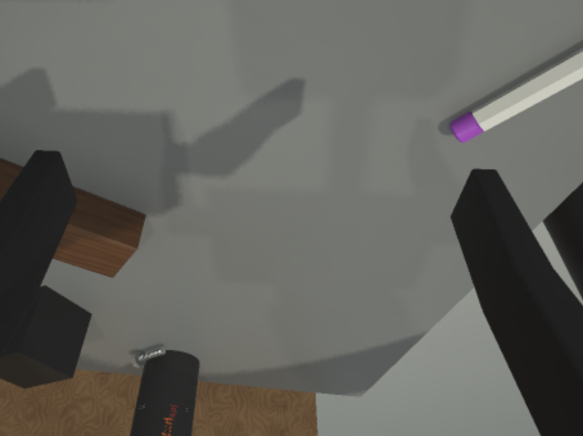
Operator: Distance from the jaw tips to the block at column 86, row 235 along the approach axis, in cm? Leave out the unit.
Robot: 5.9
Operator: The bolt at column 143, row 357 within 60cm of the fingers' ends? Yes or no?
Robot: Yes.
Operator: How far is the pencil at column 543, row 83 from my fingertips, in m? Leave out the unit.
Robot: 0.127
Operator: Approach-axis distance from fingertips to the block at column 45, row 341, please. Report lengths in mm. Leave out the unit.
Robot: 54
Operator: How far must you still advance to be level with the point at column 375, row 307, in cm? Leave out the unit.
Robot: 8.7
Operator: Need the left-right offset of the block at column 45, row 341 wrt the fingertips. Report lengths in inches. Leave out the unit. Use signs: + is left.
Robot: 5.4
